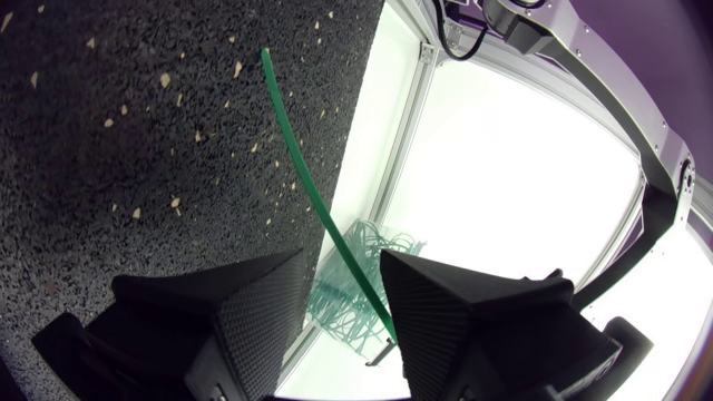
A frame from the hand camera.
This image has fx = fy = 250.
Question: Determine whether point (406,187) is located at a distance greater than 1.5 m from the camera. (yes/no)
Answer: no

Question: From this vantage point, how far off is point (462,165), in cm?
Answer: It's about 59.5 cm away.

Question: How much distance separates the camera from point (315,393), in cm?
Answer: About 44.3 cm from the camera.

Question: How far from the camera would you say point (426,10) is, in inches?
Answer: I'd estimate 10.5 in.

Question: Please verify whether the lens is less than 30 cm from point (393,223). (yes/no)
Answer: no

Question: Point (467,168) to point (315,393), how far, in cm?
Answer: Estimated: 66.7 cm.

